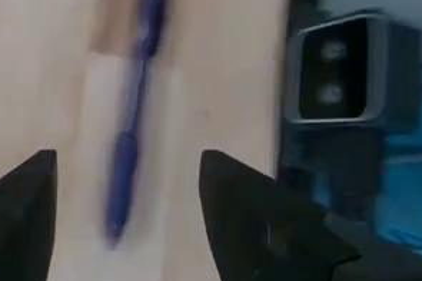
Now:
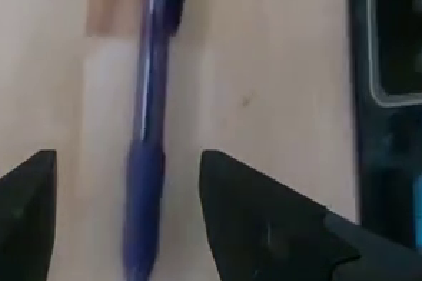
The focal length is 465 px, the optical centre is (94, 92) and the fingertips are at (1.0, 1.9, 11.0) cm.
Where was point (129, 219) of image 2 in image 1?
[111, 191]
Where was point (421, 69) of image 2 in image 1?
[321, 99]
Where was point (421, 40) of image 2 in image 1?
[325, 79]
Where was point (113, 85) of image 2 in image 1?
[107, 92]
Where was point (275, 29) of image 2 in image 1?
[227, 59]
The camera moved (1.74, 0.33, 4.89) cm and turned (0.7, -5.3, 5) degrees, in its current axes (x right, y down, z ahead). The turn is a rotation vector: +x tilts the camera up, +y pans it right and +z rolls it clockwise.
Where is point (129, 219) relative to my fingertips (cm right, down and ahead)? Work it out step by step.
Match in image 1: (111, 191)
Lens distortion: small
Corrected for the turn = (111, 191) rotated by (-0.7, 5.3, -5) degrees = (163, 194)
Disparity in x = 163 − 129 = 34 px
Pixels from centre = 163 − 94 = 69 px
Depth = (focal length × move right − pixels from centre × move ahead) ÷ disparity = (465 × 1.74 − 69 × 4.89) ÷ 34 = (809.1 − 337.41) ÷ 34 = 471.69 ÷ 34 = 13.9 cm
Right of the camera = (x − centre x) × depth ÷ focal length = (129 − 94) × 13.9 ÷ 465 = 1.0 cm
Down from the camera = (y − centre y) × depth ÷ focal length = (219 − 92) × 13.9 ÷ 465 = 3.8 cm
Offset = (right, down, depth) − fingertips = (1.0, 3.8, 13.9) − (1.0, 1.9, 11.0) = (0.0, 1.9, 2.9) cm
Between the fingers? no
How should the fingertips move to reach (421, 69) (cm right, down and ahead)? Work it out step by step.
Match in image 1: (321, 99)
Lens distortion: small
Corrected for the turn = (321, 99) rotated by (-0.7, 5.3, -5) degrees = (377, 82)
Disparity in x = 377 − 421 = -44 px
Pixels from centre = 377 − 94 = 283 px
Depth = (focal length × move right − pixels from centre × move ahead) ÷ disparity = (465 × 1.74 − 283 × 4.89) ÷ (-44) = (809.1 − 1383.87) ÷ (-44) = -574.77 ÷ (-44) = 13.1 cm
Right of the camera ≈ 9.4 cm
Down from the camera ≈ -0.7 cm
Offset = (right, down, depth) − fingertips = (9.4, -0.7, 13.1) − (1.0, 1.9, 11.0) = (8.4, -2.6, 2.1) cm
Between the fingers? no
